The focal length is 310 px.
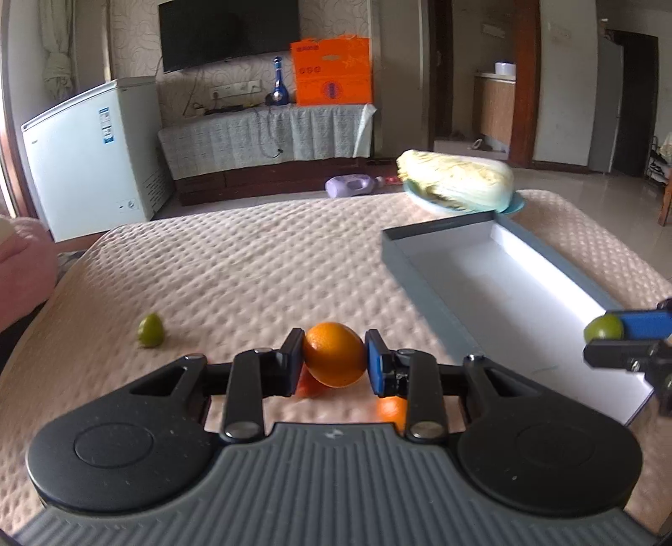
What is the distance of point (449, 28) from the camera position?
2.517 m

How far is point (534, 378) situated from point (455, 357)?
0.245 feet

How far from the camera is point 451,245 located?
377mm

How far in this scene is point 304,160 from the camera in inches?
66.75

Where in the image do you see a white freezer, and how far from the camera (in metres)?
(88, 151), 1.249 metres

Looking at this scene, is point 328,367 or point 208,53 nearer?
point 328,367

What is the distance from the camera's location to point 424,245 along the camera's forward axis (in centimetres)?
36.5

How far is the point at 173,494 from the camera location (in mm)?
39

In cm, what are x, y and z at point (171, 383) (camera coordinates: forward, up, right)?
(8.1, -3.6, -5.0)

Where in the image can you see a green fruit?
[150, 330]

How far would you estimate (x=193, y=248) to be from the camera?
0.419 meters

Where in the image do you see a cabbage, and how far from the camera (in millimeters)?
(456, 181), 446 millimeters

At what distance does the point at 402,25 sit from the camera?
1607 mm

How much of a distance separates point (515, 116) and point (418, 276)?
276.5 centimetres

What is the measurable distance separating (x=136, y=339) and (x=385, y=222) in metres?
0.358

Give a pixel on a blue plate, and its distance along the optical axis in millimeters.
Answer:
[517,206], 428 millimeters

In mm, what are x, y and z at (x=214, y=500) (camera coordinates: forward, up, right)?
(39, -40, -20)

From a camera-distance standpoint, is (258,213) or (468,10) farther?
(468,10)

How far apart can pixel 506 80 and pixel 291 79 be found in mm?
2139

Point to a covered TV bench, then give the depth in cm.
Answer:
(265, 135), 158.5 cm

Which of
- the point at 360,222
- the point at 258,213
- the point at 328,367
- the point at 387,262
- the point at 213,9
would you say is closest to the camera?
the point at 328,367

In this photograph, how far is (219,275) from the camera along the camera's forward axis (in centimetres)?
36.0
